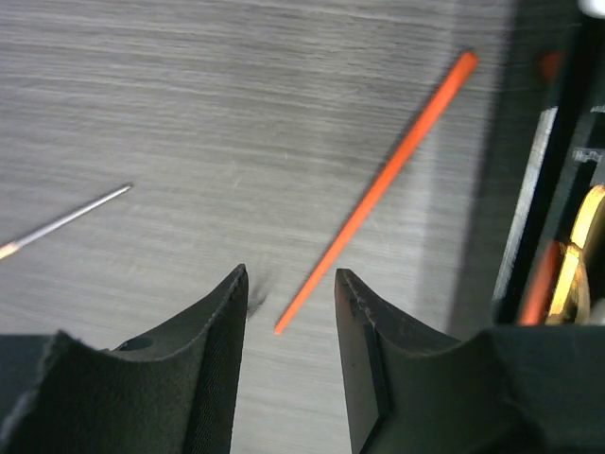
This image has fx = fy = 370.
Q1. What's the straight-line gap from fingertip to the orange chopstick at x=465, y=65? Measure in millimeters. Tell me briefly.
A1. Close to 116 millimeters.

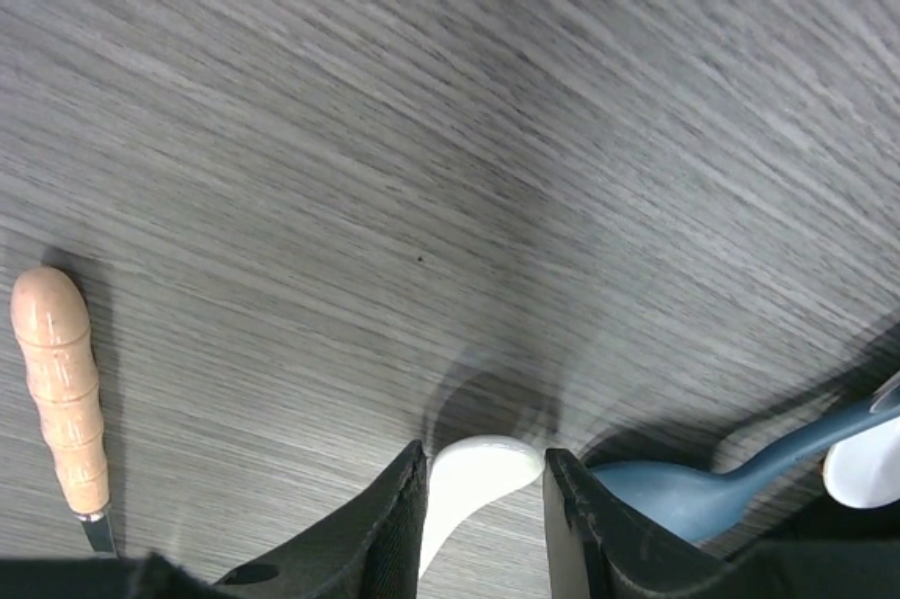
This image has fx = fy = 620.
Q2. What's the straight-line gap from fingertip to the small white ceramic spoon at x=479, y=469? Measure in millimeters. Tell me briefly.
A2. Close to 4 millimeters.

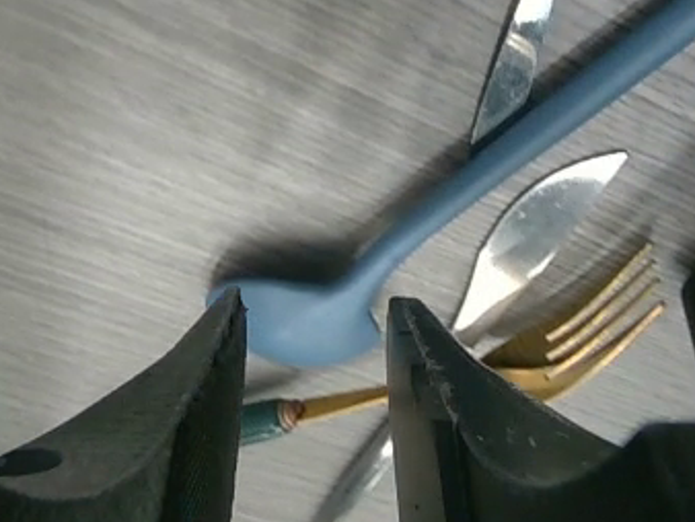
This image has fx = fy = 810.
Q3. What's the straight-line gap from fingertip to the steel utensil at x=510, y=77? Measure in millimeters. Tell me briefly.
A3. Close to 53 millimeters.

